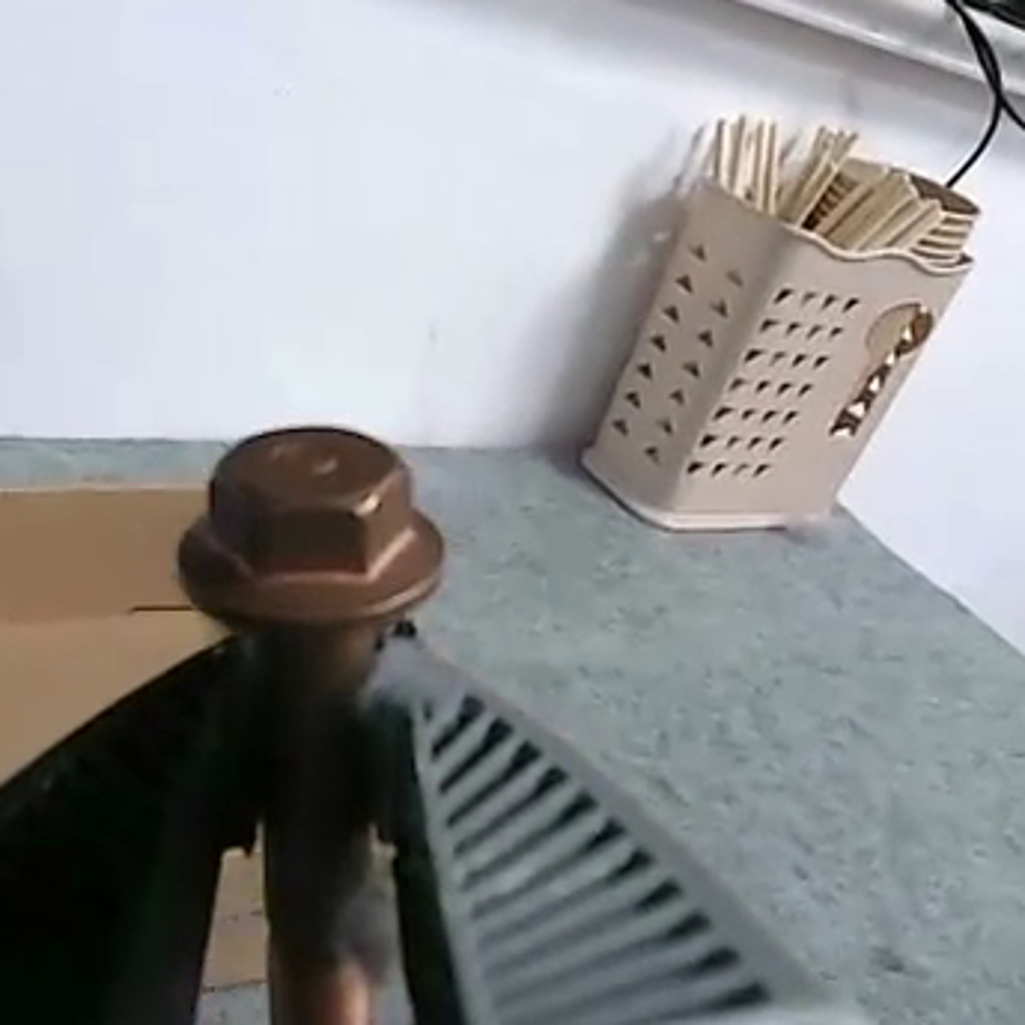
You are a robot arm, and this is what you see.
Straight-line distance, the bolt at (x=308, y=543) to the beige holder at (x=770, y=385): 54.5 centimeters.
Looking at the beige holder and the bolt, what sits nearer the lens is the bolt.
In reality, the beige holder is 13.2 centimeters wide.
